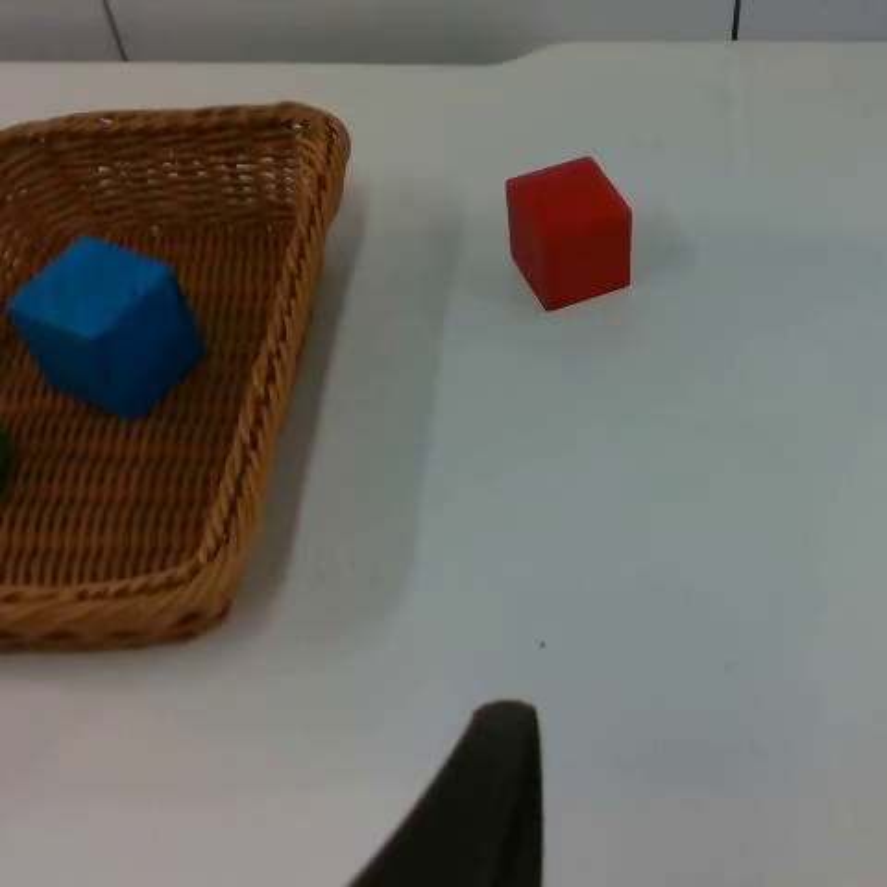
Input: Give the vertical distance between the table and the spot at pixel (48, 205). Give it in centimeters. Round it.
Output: about 3 cm
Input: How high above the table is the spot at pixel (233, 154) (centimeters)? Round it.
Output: about 5 cm
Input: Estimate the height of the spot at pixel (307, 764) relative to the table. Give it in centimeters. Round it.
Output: about 0 cm
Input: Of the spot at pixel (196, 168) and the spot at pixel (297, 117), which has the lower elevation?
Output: the spot at pixel (196, 168)
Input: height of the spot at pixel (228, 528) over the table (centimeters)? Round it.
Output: about 6 cm
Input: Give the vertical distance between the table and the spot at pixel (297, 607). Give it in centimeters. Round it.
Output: about 0 cm
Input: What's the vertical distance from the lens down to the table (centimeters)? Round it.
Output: about 38 cm
